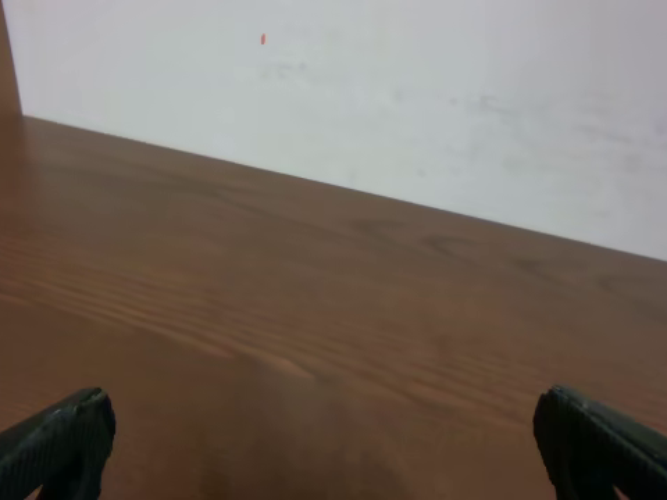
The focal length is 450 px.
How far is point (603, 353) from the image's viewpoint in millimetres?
410

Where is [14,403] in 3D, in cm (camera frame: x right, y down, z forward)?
(-19.1, 9.2, 26.5)

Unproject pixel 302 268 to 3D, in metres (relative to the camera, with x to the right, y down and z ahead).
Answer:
(-0.031, 0.018, 0.439)

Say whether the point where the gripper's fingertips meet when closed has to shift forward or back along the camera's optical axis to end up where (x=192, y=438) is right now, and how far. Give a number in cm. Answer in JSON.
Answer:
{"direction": "forward", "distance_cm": 17.2}

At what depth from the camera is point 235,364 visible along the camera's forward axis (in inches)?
12.69

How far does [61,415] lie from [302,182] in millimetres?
553

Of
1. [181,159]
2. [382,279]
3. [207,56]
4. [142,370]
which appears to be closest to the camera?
[142,370]

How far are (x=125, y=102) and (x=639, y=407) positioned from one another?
0.68 m

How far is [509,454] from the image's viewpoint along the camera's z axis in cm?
29.8

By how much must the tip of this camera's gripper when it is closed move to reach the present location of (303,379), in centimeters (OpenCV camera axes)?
(-1.9, 5.9, 22.6)

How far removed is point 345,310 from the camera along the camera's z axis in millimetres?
398

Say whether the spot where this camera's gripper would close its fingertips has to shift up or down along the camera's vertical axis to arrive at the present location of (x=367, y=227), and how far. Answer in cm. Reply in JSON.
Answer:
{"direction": "up", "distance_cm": 6.1}

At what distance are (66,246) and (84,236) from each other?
0.83 inches

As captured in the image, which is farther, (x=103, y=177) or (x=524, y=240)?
(x=524, y=240)

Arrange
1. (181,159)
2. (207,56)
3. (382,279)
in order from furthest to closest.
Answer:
(181,159), (207,56), (382,279)

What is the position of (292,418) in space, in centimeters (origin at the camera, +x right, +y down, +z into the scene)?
(-2.7, 10.9, 29.2)

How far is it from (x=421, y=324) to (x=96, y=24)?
0.56 metres

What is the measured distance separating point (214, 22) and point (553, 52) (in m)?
0.40

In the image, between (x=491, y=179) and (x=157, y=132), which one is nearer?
(x=491, y=179)

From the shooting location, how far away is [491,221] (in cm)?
61.4

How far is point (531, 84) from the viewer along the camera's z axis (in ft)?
1.73

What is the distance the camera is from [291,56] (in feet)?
1.82

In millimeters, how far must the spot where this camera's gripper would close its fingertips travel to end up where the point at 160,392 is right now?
231

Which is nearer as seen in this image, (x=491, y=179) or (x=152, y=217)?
(x=152, y=217)

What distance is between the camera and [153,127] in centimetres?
62.9

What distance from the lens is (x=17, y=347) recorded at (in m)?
0.30

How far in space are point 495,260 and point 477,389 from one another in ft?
0.71
